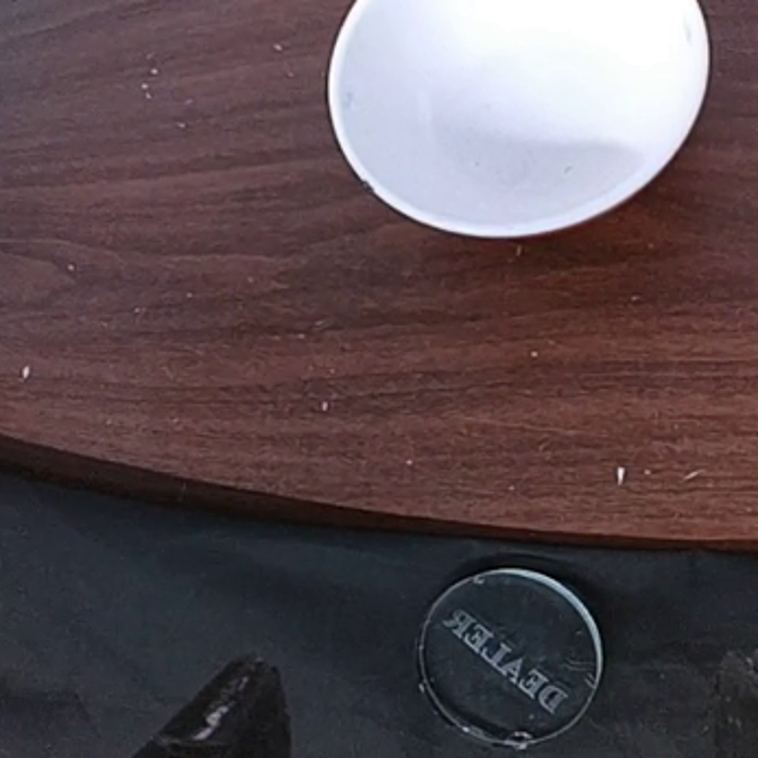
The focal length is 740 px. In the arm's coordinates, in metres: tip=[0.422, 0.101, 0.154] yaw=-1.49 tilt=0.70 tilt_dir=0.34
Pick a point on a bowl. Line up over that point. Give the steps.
Bowl: at (523, 60)
Going straight down, the gripper lands at: (592, 583)
Offset right in the picture ≈ -0.013 m
Offset up in the picture ≈ 0.176 m
Picture right, in the arm's axes = (cos(yaw), sin(yaw)) = (cos(-1.49), sin(-1.49)) = (0.081, -0.997)
Picture up, in the arm's axes = (-sin(yaw), cos(yaw)) = (0.997, 0.081)
Move = offset right × picture right + offset up × picture up = -0.013 × (0.081, -0.997) + 0.176 × (0.997, 0.081) = (0.174, 0.027) m
Target = tip + move = (0.422, 0.101) + (0.174, 0.027) = (0.596, 0.128) m
Length of the move = √(0.174² + 0.027²) = 0.176 m
Already lined up (within 0.02 m)? 0.176 ≥ 0.02, so no
